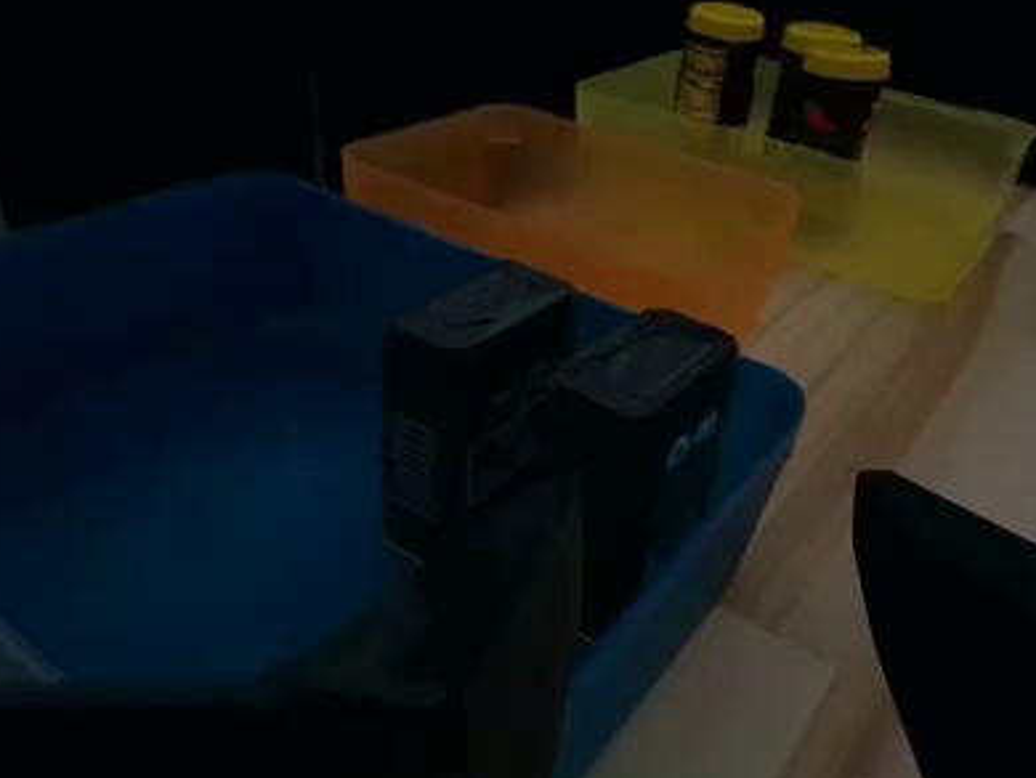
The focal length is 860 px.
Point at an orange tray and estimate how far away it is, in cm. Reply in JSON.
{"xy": [588, 203], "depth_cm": 48.7}
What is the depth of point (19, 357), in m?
0.296
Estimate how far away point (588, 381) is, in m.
0.231
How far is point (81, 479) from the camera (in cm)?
29.2
